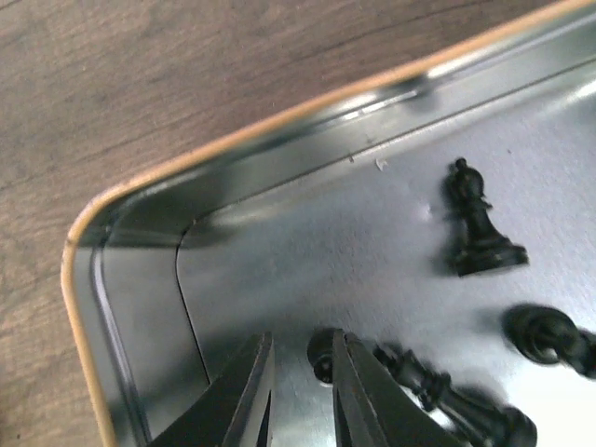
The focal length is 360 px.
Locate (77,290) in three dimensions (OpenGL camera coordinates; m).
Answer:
(-0.049, -0.015, -0.080)

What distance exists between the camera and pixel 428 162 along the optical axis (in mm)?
121

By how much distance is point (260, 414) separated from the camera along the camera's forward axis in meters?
0.081

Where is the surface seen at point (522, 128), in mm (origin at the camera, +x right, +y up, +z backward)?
(74, 31, -117)

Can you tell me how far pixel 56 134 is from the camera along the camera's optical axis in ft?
0.484

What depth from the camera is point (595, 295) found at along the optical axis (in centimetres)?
11.0

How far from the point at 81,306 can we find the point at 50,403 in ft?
0.296

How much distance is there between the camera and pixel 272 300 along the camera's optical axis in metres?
0.125

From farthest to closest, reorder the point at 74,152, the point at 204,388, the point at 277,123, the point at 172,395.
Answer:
the point at 74,152 > the point at 204,388 > the point at 172,395 > the point at 277,123

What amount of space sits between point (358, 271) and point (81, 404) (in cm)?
11.6

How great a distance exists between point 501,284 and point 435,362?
0.033 meters

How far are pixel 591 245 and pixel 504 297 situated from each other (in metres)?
0.031

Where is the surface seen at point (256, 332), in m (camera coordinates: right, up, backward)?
(-0.014, -0.038, -0.125)

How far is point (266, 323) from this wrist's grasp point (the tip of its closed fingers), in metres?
0.032

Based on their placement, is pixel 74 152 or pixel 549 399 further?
pixel 74 152

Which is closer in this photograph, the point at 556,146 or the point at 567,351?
the point at 567,351

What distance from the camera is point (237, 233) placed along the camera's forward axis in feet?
0.424

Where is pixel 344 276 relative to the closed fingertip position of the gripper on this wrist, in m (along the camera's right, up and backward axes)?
(0.015, 0.017, -0.027)

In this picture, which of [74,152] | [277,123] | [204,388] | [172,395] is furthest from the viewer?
[74,152]

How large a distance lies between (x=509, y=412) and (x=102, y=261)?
11.7cm

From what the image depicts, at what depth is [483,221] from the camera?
10.8 centimetres

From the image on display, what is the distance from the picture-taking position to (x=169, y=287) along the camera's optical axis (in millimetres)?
123

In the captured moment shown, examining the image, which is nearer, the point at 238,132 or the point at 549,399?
the point at 238,132

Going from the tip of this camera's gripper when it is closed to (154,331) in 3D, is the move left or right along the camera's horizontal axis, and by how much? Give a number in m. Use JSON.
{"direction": "left", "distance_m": 0.042}

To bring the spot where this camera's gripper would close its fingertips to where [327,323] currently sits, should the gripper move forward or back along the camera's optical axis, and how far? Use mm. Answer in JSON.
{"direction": "forward", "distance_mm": 27}

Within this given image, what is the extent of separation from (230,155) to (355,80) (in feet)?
0.231

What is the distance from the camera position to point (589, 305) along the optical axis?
11.0cm
